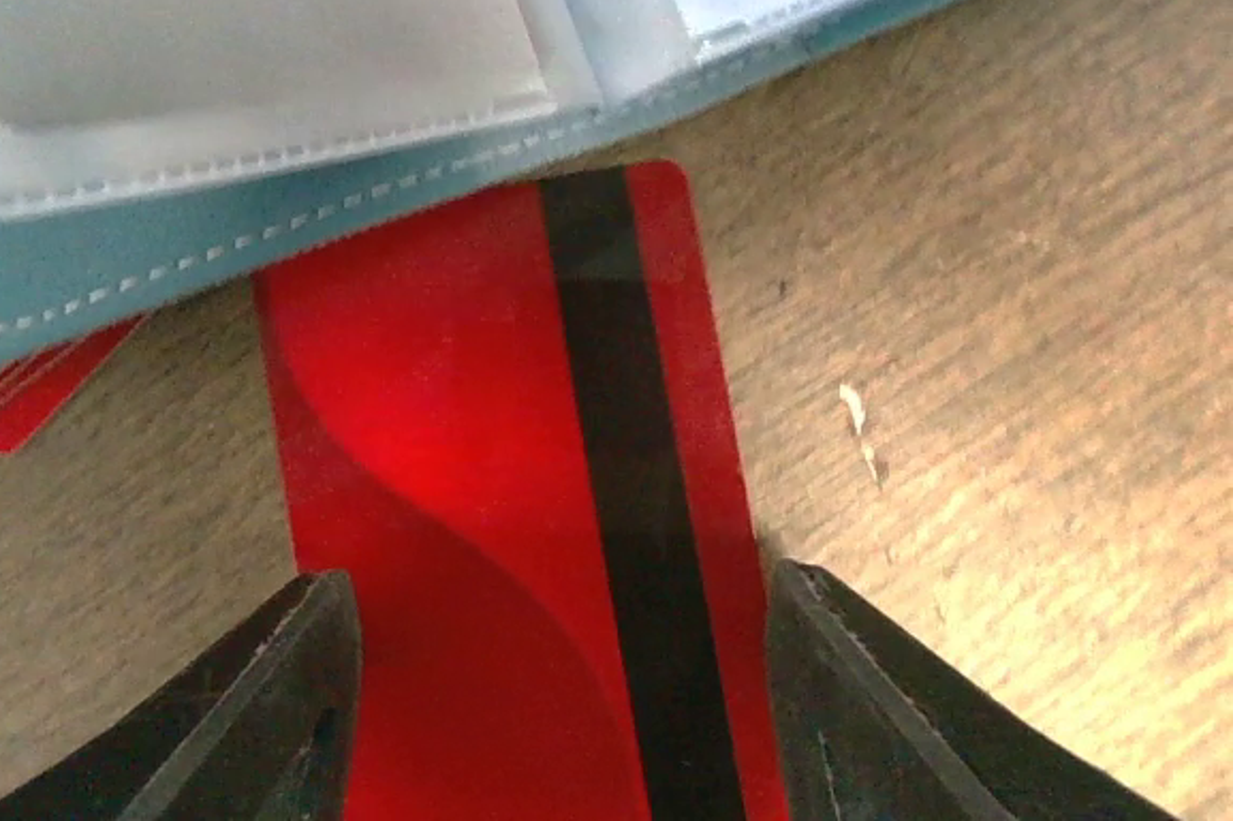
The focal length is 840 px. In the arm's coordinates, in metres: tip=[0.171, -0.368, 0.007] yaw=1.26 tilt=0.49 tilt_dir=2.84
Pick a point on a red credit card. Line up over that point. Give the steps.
Red credit card: at (509, 447)
Spot straight below the gripper: (563, 613)
Gap right in the picture ≈ -0.006 m
Gap up in the picture ≈ 0.019 m
Picture right, in the arm's axes = (cos(yaw), sin(yaw)) = (cos(1.26), sin(1.26)) = (0.306, 0.952)
Picture up, in the arm's axes = (-sin(yaw), cos(yaw)) = (-0.952, 0.306)
Move = gap right × picture right + gap up × picture up = -0.006 × (0.306, 0.952) + 0.019 × (-0.952, 0.306) = (-0.020, 0.000) m
Target = tip + move = (0.171, -0.368) + (-0.020, 0.000) = (0.151, -0.368) m
Distance to move = √((-0.020)² + 0.000²) = 0.02000 m
Lined up to begin with (within 0.02 m)? 0.02000 ≥ 0.02, so no
